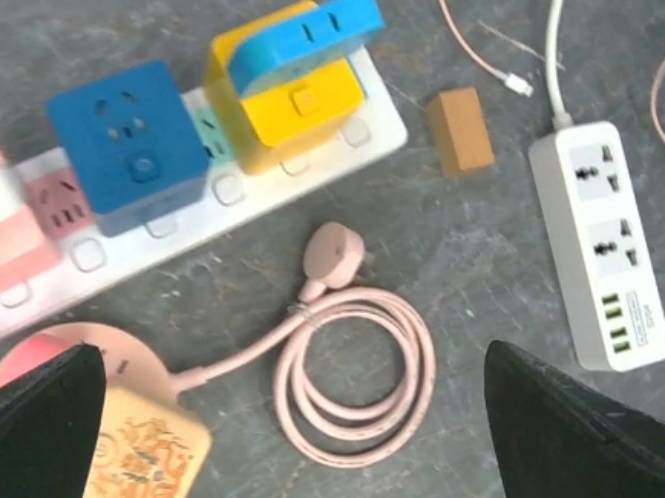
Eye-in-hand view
Is the white power strip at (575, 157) narrow enough relative to a 76 mm gripper opening? Write 1 for yes and 0 for no.
=> 1
Judging by the image, which way, down or up, should the blue cube at (120, 118) go to reach the yellow cube at (152, 445)?
=> Down.
On the image's horizontal axis, does the white power strip fall left or right of the blue cube at (120, 118)?
=> Right.
What horizontal direction, left or right, takes the white power strip to the yellow cube at (152, 445) in this picture?
=> Left.
